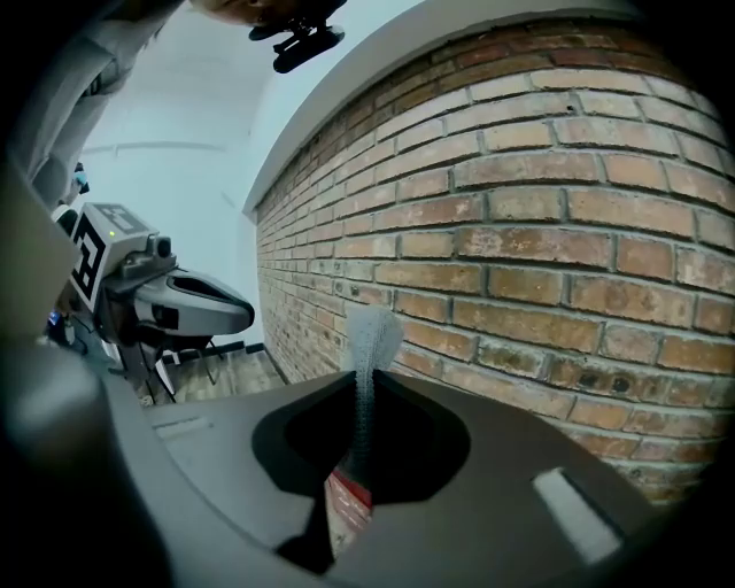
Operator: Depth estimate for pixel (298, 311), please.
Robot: 79.5 centimetres
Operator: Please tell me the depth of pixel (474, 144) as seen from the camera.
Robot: 21.3 centimetres
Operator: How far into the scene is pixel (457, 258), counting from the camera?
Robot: 27.0 centimetres
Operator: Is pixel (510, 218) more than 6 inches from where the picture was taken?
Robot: yes
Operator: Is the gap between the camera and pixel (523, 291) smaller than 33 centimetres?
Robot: yes
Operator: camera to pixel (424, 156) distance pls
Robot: 28.2 centimetres
